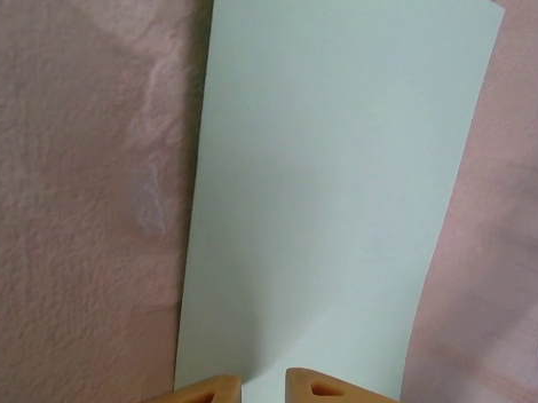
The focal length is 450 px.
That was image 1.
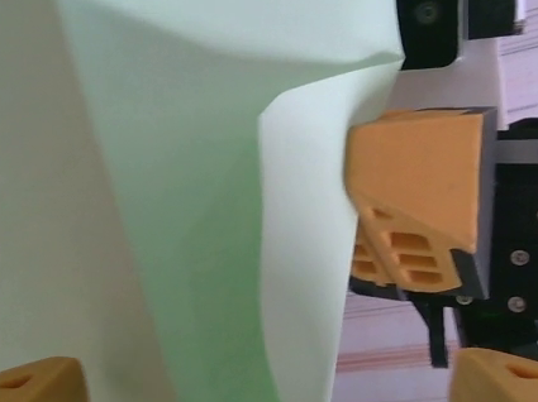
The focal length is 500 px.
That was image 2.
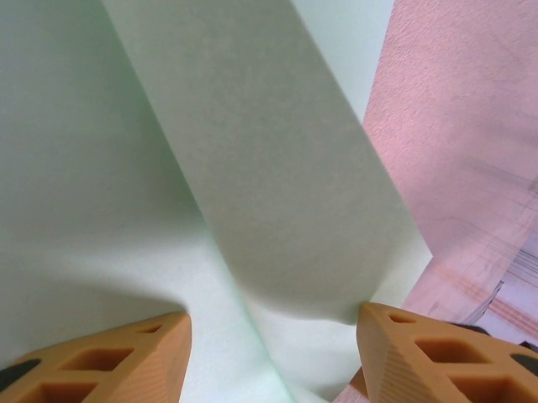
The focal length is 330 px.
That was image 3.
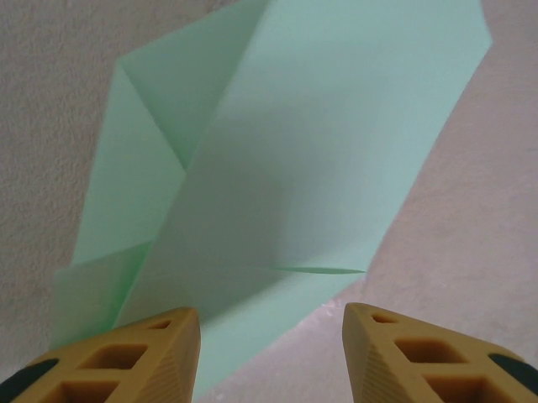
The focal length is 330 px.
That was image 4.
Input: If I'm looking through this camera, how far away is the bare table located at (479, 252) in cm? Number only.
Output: 16.5
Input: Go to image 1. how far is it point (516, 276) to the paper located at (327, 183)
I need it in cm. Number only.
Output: 19.8
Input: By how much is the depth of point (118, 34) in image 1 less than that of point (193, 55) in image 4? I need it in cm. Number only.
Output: 4.4
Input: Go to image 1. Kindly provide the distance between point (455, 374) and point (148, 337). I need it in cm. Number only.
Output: 19.0
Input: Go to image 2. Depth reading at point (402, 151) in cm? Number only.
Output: 11.3
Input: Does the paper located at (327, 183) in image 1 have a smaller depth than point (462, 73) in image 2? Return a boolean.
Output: True
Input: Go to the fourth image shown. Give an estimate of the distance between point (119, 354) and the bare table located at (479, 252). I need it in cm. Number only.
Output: 16.9
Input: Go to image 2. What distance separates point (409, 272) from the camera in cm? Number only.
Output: 14.5
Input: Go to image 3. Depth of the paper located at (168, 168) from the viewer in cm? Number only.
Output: 6.7
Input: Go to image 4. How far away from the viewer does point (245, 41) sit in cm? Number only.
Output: 10.3
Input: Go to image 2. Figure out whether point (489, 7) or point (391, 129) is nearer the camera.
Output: point (391, 129)
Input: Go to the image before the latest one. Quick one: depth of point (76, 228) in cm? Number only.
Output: 6.1
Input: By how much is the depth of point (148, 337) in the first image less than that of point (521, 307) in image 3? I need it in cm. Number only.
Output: 50.2
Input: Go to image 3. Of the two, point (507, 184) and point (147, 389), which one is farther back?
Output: point (507, 184)
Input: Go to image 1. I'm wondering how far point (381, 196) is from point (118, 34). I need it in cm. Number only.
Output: 7.2
